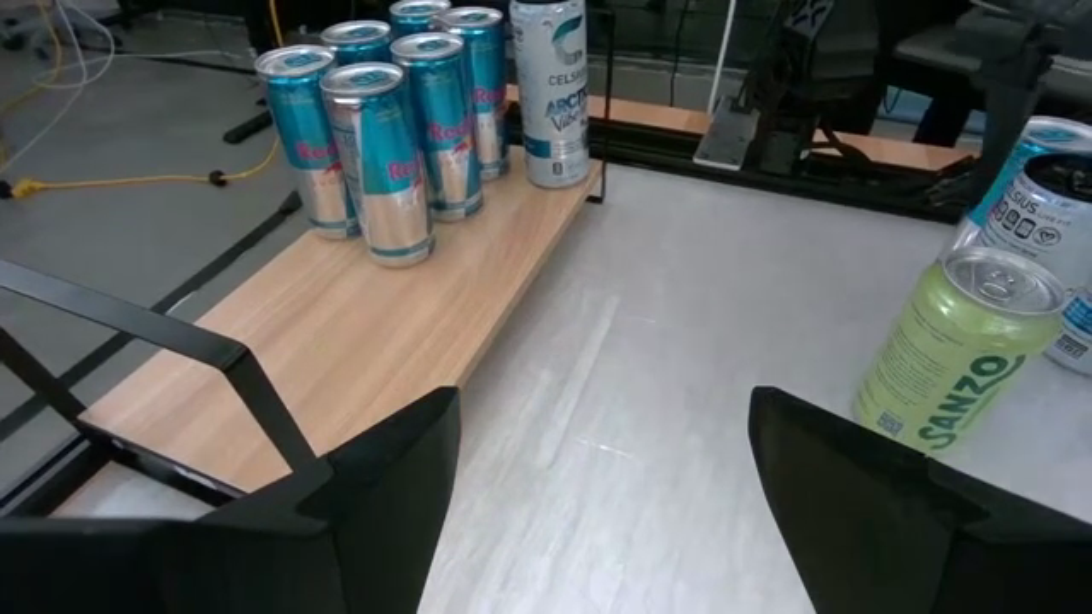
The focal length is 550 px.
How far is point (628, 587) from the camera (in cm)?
28.8
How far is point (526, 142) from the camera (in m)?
0.475
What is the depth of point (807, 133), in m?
0.533
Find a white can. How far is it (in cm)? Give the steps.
Pixel: (555, 70)
Opposite edges: (520, 95), (586, 93)
Size in the image = √((586 − 520)² + (95 − 93)²) = 66 px
Physical size ≈ 5.4 cm
Distance = focal length × physical size / size in the image = 550 × 5.4 / 66 = 45.0 cm
